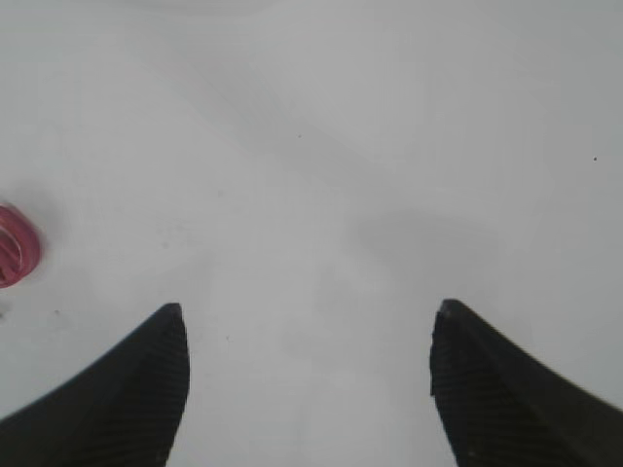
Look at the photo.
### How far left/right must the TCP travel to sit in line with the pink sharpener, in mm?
left: 153 millimeters

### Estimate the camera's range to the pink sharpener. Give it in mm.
about 256 millimeters

